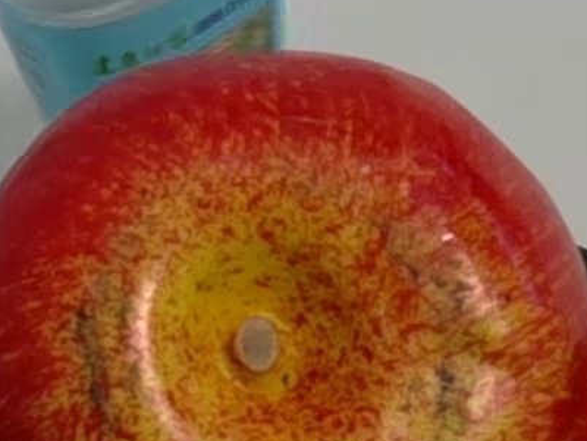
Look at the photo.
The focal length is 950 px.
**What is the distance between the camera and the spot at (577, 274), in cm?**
9.7 cm

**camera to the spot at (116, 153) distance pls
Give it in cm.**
9.0 cm

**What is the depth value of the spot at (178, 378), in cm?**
8.2 cm

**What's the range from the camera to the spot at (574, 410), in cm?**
9.0 cm

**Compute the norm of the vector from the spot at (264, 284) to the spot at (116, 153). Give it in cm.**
1.9 cm

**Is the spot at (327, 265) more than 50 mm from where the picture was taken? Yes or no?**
yes

